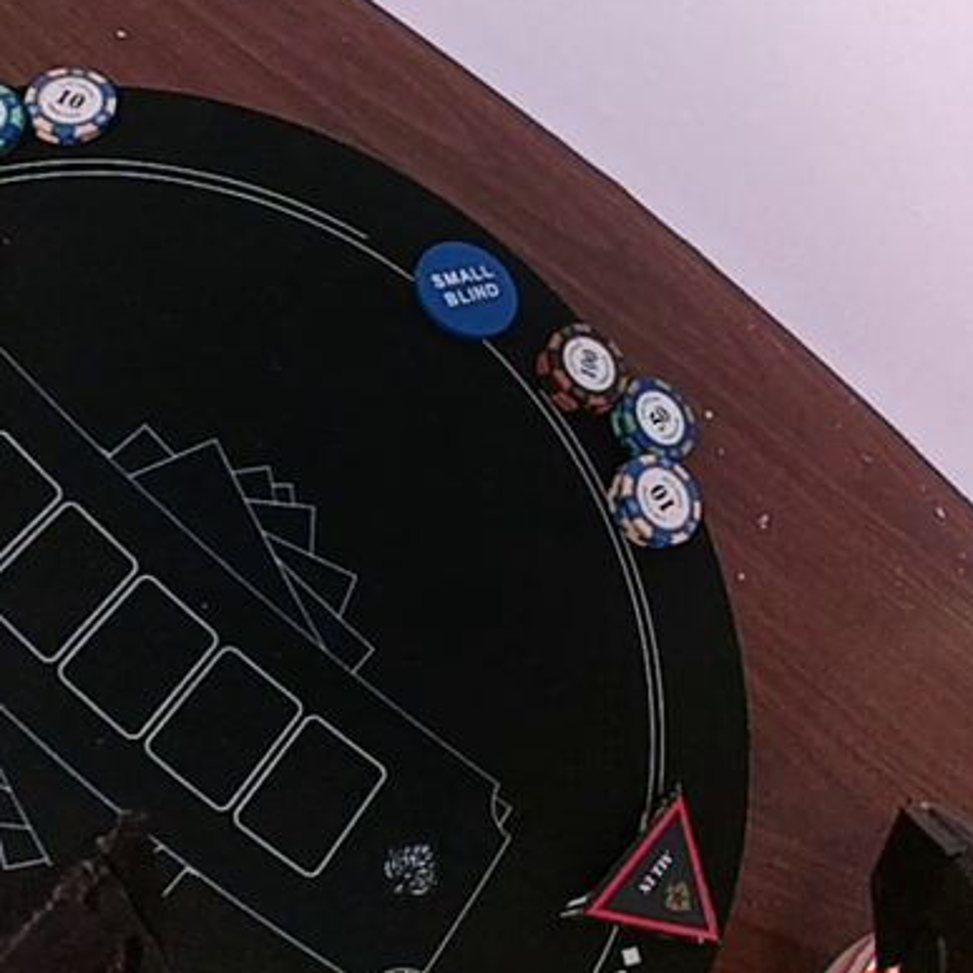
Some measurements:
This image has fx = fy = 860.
Does the blue disc at (466, 287) have a width larger than 30mm? Answer in JSON.
=> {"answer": true}
Please tell me the depth of the red triangle marker as seen from the camera. Give it in millimetres. Answer in JSON.
=> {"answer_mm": 279}
